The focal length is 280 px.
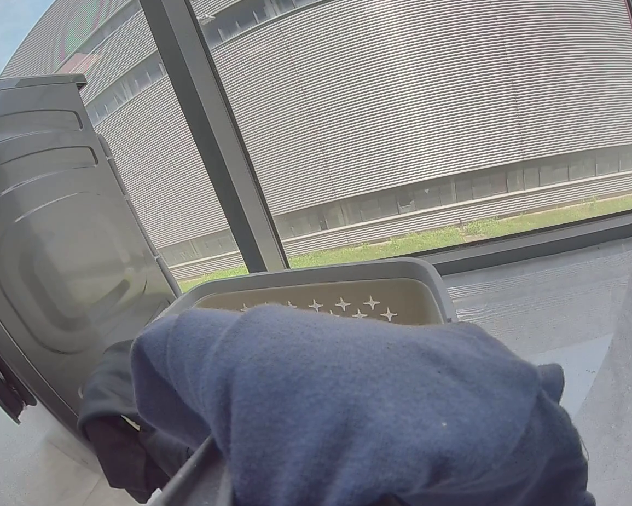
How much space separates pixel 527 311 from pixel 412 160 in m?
0.526

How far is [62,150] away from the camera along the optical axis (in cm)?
38.7

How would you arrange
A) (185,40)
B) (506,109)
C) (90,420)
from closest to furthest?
(90,420) < (185,40) < (506,109)

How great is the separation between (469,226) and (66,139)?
111.7cm

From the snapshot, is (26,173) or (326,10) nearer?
(26,173)

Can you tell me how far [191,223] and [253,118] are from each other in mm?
449

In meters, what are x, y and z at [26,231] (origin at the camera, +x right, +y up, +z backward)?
(-0.454, 0.040, -0.309)

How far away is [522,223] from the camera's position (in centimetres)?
87.8

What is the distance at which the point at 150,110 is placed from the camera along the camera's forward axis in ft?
2.655

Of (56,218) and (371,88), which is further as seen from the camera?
(371,88)

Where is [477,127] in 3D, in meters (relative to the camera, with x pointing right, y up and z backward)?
(0.489, 0.367, -0.768)

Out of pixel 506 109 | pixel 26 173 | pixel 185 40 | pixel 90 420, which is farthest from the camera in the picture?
pixel 506 109

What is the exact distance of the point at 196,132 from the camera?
0.710 meters

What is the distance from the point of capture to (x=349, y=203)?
36.43 inches

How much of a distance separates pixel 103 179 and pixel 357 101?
0.695 meters

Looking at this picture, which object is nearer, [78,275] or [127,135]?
[78,275]

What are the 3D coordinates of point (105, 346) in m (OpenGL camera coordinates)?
(-0.382, -0.174, -0.417)

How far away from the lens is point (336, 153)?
854 mm

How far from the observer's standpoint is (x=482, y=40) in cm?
65.1

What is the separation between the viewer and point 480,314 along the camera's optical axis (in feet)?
2.319

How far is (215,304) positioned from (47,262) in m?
0.301

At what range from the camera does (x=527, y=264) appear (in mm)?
822

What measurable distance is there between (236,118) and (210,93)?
0.120 meters
